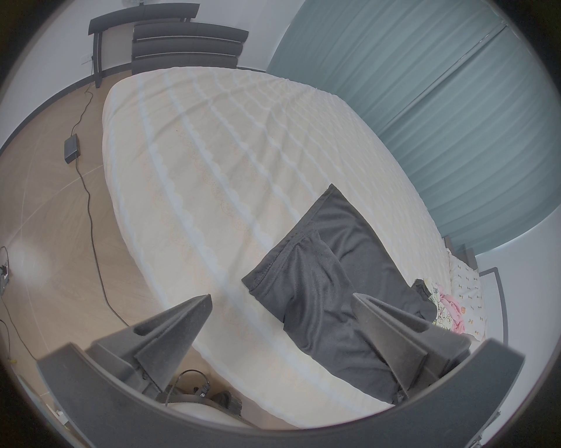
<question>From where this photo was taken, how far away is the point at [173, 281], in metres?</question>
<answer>0.148 m</answer>
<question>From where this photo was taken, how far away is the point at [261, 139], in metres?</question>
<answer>0.298 m</answer>
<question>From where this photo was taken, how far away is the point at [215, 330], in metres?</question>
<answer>0.143 m</answer>
